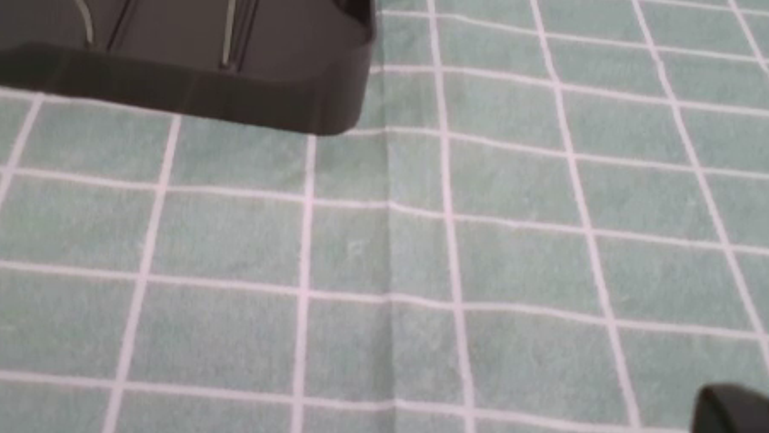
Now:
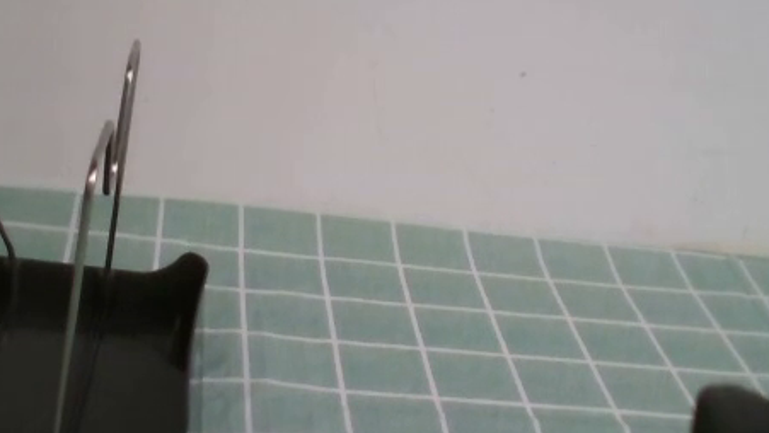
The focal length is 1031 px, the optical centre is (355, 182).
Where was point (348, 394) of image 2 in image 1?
[548, 37]
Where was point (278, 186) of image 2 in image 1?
out of view
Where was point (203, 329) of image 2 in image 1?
out of view
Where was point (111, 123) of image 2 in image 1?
out of view
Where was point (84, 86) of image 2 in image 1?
out of view
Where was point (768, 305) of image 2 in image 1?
out of view
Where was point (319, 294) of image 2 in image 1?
out of view
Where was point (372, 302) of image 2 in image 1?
out of view
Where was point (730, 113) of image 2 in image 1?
out of view
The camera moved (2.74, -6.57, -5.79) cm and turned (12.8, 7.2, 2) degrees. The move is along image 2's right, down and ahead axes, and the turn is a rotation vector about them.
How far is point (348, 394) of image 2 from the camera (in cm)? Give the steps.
Same point in image 1: (548, 37)
Lens distortion: small
With the camera's turn undone = (548, 37) rotated by (-12.8, -7.2, -2) degrees = (414, 265)
Parallax in y = 265 - 394 = -129 px
Pixels from centre = 265 - 182 = 83 px
Depth = (focal length * move down - pixels from centre * move ahead) / parallax = (1031 * (-6.57) - 83 * (-5.79)) / (-129) = (-6773.67 - (-480.57)) / (-129) = -6293.1 / (-129) = 48.8 cm
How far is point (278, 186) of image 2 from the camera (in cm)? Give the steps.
Same point in image 1: out of view, so can't triangulate
Depth by eye: about 62.0 cm
